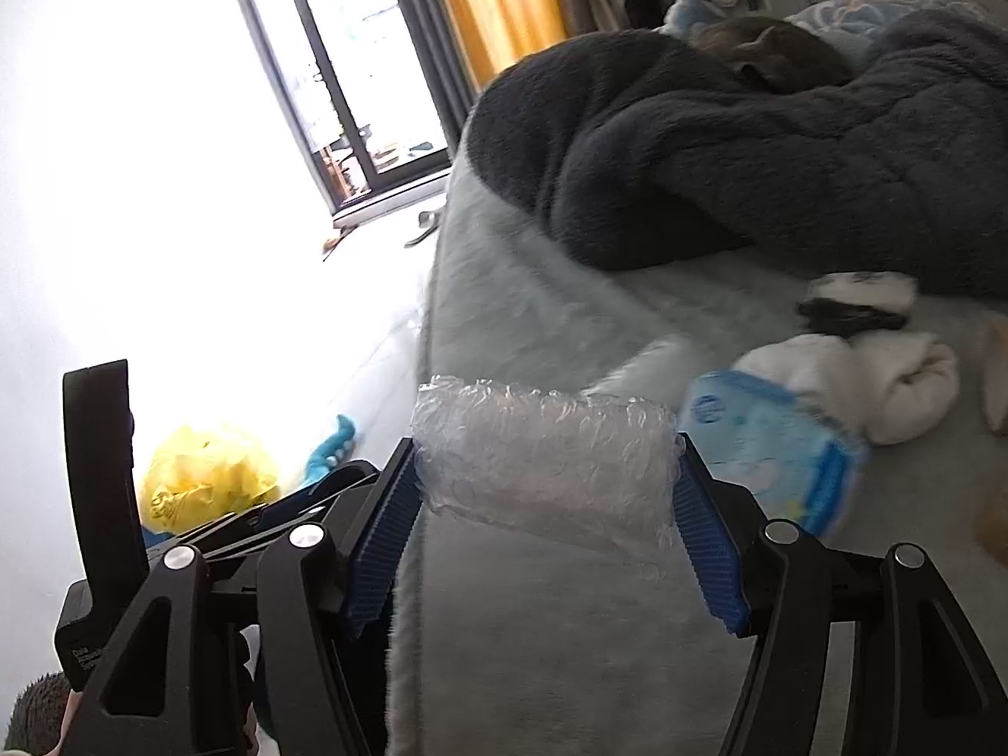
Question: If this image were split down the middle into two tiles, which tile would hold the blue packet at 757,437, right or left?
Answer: right

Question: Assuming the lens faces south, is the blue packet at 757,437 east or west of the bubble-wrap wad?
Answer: west

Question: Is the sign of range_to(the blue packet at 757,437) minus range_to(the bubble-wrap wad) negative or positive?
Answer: positive

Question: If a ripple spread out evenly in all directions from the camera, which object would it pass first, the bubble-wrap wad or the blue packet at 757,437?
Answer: the bubble-wrap wad

